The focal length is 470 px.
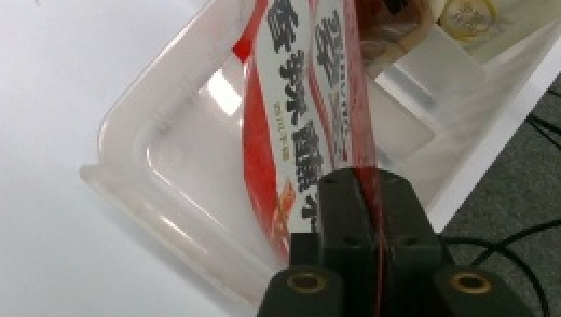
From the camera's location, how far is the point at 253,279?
0.277 m

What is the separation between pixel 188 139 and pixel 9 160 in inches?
3.91

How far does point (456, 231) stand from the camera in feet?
3.176

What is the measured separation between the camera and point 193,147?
28.6 cm

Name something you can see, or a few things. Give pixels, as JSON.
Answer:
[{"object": "red pouch", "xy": [294, 121]}]

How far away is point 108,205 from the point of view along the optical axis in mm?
277

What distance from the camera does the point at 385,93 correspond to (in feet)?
0.793

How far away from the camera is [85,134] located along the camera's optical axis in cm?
28.2

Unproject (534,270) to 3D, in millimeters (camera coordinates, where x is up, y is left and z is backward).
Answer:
(-245, -555, -973)

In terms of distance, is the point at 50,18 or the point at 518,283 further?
the point at 518,283

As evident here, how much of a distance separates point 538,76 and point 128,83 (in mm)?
264

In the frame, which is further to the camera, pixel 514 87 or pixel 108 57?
pixel 108 57

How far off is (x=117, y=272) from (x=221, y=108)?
0.369 feet

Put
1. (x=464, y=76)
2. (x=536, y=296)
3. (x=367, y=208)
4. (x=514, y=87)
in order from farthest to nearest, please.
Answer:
1. (x=536, y=296)
2. (x=464, y=76)
3. (x=514, y=87)
4. (x=367, y=208)

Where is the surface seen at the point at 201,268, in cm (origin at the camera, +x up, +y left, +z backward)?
(-6.3, 4.5, -27.2)

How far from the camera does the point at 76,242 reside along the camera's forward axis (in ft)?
0.896

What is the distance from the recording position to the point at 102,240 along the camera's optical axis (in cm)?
27.4

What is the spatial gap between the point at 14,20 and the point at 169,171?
0.125m
